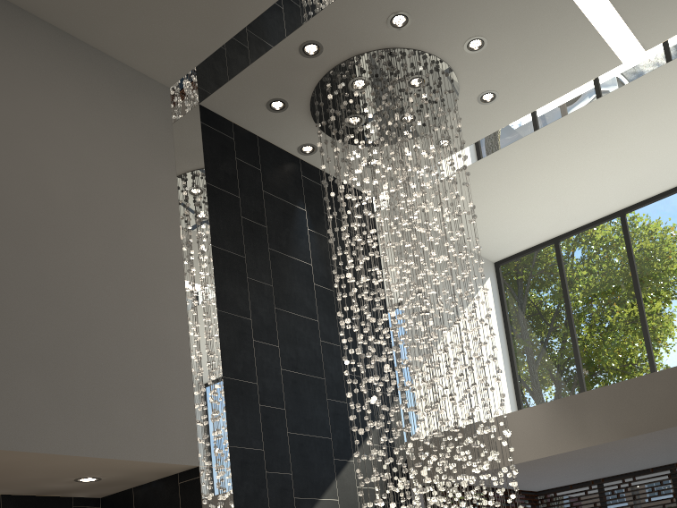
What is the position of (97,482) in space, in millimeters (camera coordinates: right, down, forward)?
(-1820, 1678, 5641)

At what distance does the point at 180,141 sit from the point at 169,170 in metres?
0.33

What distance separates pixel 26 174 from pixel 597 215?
668 cm

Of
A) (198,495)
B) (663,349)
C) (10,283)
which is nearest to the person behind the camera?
(10,283)

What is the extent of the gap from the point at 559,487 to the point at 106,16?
6.75 meters

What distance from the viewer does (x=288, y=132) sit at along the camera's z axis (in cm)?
757

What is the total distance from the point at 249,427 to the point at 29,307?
1869 millimetres

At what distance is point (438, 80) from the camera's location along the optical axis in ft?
23.3

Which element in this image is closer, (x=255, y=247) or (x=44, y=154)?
(x=44, y=154)

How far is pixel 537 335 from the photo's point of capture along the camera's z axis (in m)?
9.83

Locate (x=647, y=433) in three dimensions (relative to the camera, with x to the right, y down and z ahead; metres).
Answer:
(2.62, 1.47, 6.28)

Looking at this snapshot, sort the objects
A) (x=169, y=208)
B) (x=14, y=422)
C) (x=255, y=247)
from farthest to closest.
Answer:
(x=255, y=247), (x=169, y=208), (x=14, y=422)

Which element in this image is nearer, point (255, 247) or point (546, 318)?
point (255, 247)

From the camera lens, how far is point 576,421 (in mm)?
6732

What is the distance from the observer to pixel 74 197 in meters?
5.68

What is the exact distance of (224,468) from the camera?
18.6 ft

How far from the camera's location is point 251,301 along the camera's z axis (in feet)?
21.7

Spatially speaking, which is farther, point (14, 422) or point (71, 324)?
point (71, 324)

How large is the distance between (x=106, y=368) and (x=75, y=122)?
1811 mm

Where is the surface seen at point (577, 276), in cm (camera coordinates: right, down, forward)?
(297, 27, 972)

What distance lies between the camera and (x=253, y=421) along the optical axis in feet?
20.0

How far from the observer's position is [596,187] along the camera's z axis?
29.6 feet

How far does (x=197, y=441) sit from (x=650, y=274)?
5973 millimetres
